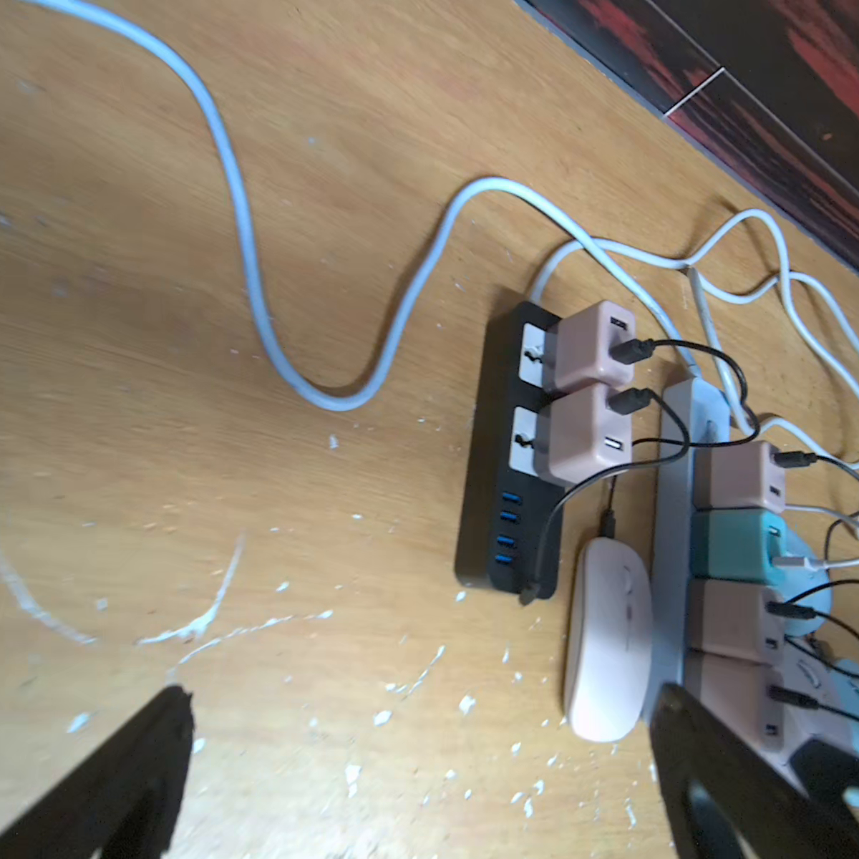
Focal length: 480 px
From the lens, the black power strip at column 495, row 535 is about 254 mm away.
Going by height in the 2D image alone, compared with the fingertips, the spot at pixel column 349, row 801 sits lower.
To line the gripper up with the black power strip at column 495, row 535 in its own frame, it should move 44 mm to the right and 71 mm down.
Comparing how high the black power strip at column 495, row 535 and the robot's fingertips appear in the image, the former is higher.
